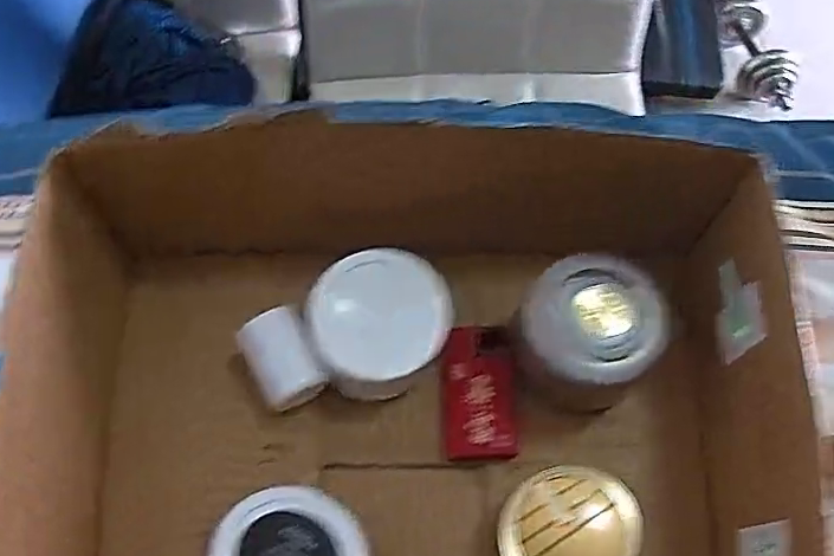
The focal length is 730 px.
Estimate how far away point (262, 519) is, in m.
0.313
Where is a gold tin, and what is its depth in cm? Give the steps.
Location: (568, 524)
Endpoints: (497, 533), (641, 533)
Span in pixels = 641 - 497 = 144 px
Physical span ≈ 6.7 cm
Depth = focal length · physical span / span in pixels = 730 · 6.7 / 144 = 34.0 cm
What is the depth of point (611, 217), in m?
0.364
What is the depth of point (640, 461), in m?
0.367
